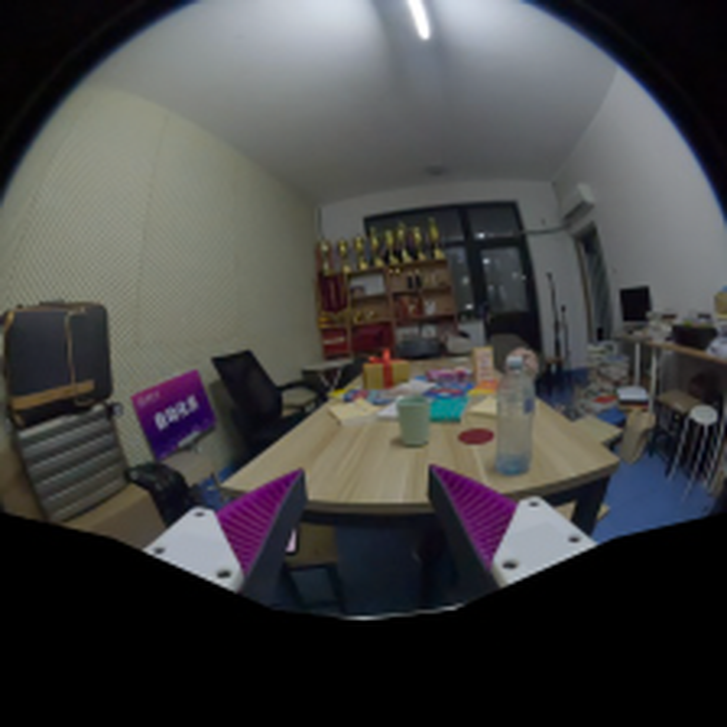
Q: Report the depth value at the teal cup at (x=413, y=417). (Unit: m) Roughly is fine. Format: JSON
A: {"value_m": 0.6}
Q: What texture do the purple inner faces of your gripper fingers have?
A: Parallel ridges
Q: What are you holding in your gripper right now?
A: The gripper is empty and isn't holding anything.
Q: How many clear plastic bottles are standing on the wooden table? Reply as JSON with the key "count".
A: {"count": 1}
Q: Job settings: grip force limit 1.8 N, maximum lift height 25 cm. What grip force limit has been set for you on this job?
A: The grip force limit is 1.8 N.
